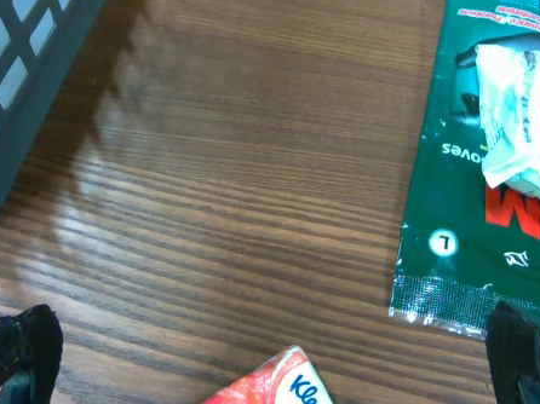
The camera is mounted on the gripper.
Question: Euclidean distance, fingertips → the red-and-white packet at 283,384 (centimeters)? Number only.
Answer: 9.4

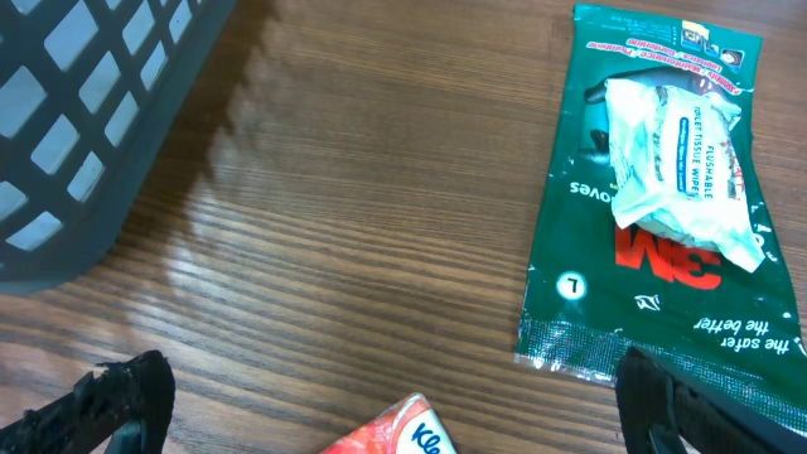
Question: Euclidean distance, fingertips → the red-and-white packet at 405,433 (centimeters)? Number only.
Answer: 9.5

